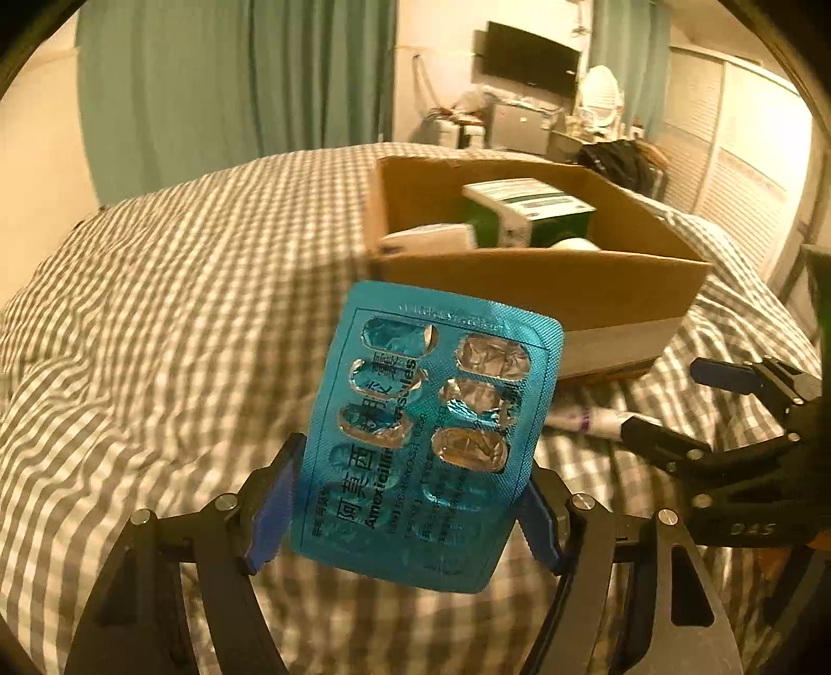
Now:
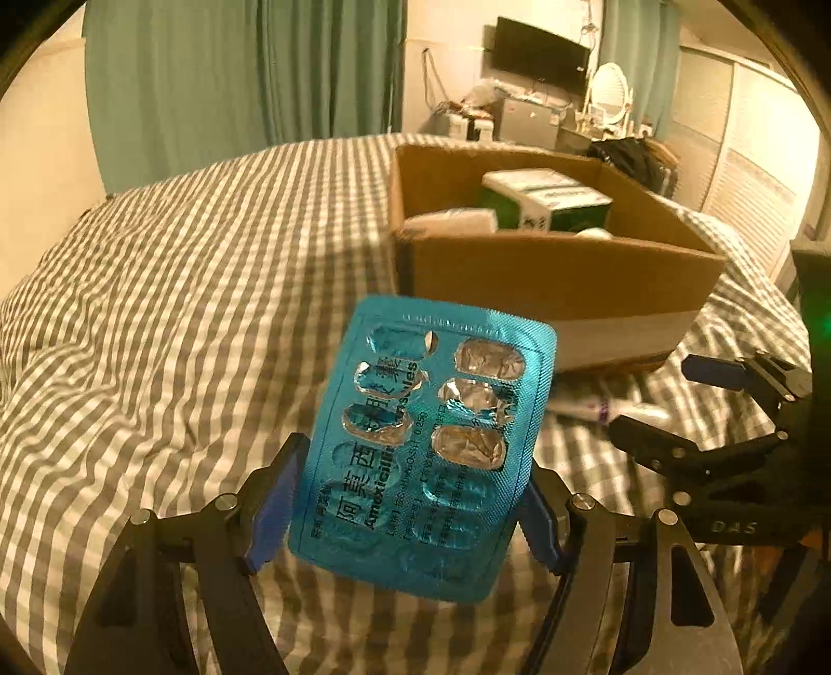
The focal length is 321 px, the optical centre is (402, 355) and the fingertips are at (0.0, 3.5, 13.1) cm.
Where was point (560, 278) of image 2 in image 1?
[535, 291]
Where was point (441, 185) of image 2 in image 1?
[424, 197]
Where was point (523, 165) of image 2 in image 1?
[505, 174]
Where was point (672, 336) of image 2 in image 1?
[657, 343]
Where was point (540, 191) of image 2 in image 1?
[521, 201]
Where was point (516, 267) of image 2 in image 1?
[488, 283]
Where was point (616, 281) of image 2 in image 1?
[594, 292]
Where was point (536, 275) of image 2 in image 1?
[510, 290]
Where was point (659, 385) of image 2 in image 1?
[645, 392]
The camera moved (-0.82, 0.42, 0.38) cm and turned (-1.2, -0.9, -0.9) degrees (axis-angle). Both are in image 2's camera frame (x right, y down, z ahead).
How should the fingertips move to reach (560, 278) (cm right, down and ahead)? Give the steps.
Match in image 1: (535, 291)
Lens distortion: too large to triangulate
Depth ≈ 12.8 cm
Right of the camera ≈ 7.1 cm
Down from the camera ≈ -3.5 cm
Offset = (right, down, depth) - fingertips = (7.1, -3.5, 12.8) - (0.0, 3.5, 13.1) = (7.1, -7.0, -0.3) cm
Is that point where the fingertips would close? no
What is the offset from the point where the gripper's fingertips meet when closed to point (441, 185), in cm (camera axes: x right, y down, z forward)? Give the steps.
Match in image 1: (424, 197)
Lens distortion: too large to triangulate
Depth ≈ 26.3 cm
Right of the camera ≈ 3.6 cm
Down from the camera ≈ -15.6 cm
Offset = (right, down, depth) - fingertips = (3.6, -15.6, 26.3) - (0.0, 3.5, 13.1) = (3.6, -19.1, 13.2) cm
Is that point where the fingertips would close? no
